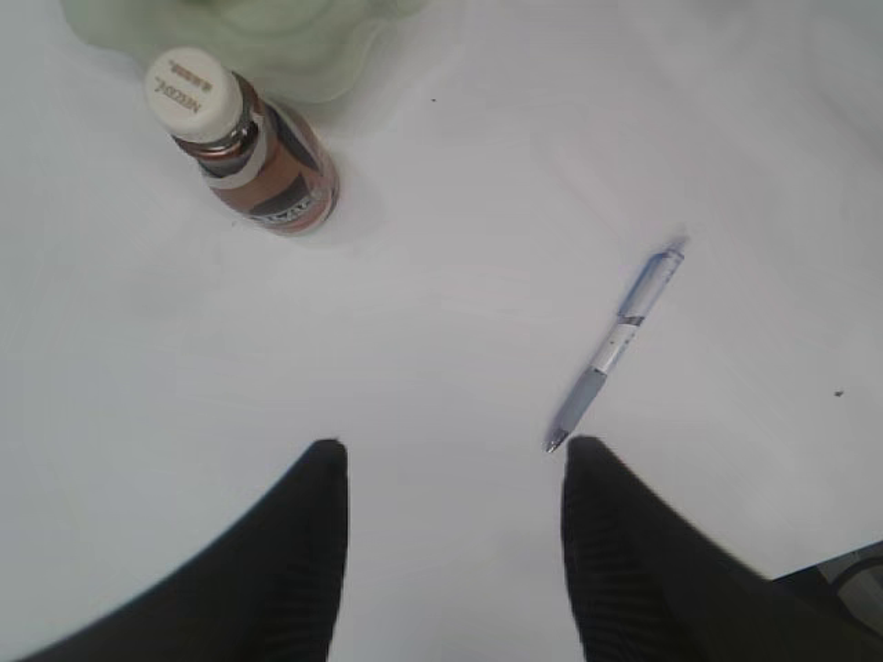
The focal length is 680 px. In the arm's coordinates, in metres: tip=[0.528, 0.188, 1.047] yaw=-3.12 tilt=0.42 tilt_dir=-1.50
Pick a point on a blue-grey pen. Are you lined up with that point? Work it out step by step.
Blue-grey pen: pixel (664, 262)
Spot straight below the gripper: (459, 389)
Error right in the picture ≈ 0.119 m
Error up in the picture ≈ 0.074 m
Picture right, in the arm's axes = (cos(yaw), sin(yaw)) = (cos(-3.12), sin(-3.12)) = (-1.000, -0.022)
Picture up, in the arm's axes = (-sin(yaw), cos(yaw)) = (0.022, -1.000)
Move = error right × picture right + error up × picture up = 0.119 × (-1.000, -0.022) + 0.074 × (0.022, -1.000) = (-0.117, -0.077) m
Target = tip + move = (0.528, 0.188) + (-0.117, -0.077) = (0.411, 0.111) m
Length of the move = √((-0.117)² + (-0.077)²) = 0.140 m
Lined up (within 0.02 m)? 0.140 ≥ 0.02, so no
